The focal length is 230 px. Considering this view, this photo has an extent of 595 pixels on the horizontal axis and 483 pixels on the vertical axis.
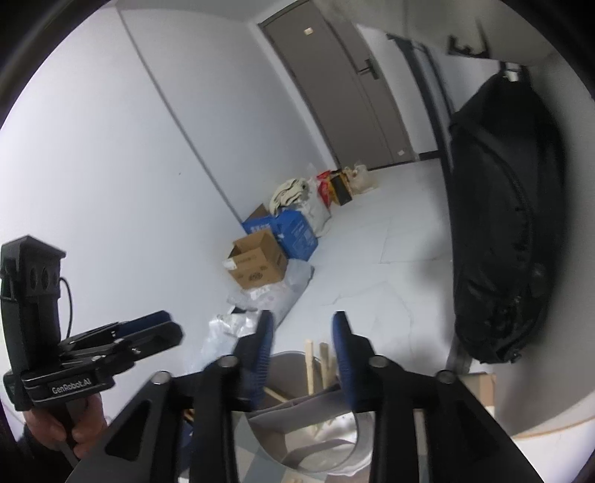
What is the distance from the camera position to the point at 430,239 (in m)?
1.06

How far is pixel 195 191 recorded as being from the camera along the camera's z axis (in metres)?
1.09

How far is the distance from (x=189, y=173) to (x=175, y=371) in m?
1.03

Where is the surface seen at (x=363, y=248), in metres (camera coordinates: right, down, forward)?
(0.339, -0.059, 1.271)

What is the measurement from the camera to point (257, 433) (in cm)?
19.8

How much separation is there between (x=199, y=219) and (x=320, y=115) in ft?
5.63

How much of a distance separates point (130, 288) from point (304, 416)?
96.9cm

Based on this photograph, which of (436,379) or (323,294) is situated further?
(323,294)

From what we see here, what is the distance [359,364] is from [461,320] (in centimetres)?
32.0

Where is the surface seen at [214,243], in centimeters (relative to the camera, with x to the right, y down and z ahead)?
(-48.9, -8.5, 117.9)

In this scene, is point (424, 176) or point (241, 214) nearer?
point (241, 214)

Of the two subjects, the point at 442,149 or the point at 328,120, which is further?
the point at 328,120

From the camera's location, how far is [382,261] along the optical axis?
1.12 m

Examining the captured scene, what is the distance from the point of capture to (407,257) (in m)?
1.05

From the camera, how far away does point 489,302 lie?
0.21 metres

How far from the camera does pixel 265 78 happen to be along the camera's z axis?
1587 millimetres

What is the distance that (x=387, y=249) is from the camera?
117.3 cm

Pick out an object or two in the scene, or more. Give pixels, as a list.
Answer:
- holder (316, 438)
